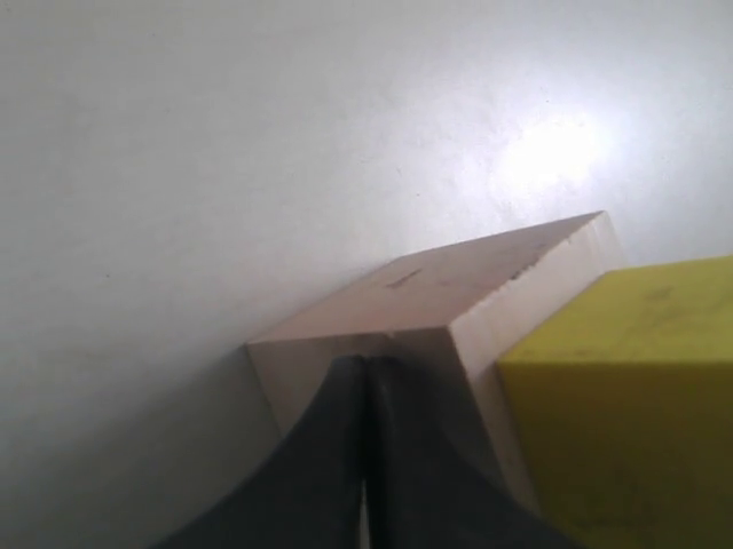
**Question:** Depth to point (156, 32), please. Roughly is fine.
**Answer:** 168mm.

**Question:** Which is at a greater distance from the camera, point (396, 217) or point (92, 104)?
**Answer:** Point (396, 217).

**Question:** Can you tell how far point (299, 42) is from the camera? Roughly is fine.
**Answer:** 205mm.

**Question:** What margin of depth does point (47, 154) have over point (427, 323)? Roughly is fine.
**Answer:** 30mm.

**Question:** What is the depth value of point (591, 507)? Roughly is fine.
**Answer:** 105mm.

**Question:** Find the real distance, not the image one, between point (299, 42) and point (427, 323). Roughly is fine.
**Answer:** 134mm.

